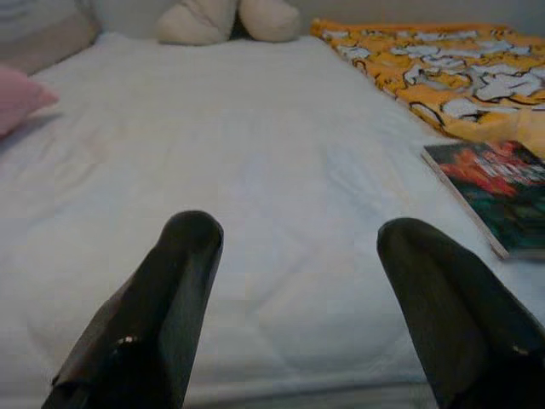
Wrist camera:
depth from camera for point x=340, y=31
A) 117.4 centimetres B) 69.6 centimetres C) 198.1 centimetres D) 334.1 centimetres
A
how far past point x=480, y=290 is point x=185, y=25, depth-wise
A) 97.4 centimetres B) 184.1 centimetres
A
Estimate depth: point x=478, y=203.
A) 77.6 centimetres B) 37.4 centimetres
B
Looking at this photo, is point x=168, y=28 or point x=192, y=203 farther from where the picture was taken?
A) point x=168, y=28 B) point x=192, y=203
A
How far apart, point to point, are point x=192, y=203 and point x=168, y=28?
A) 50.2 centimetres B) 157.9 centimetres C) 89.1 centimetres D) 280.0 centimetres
C
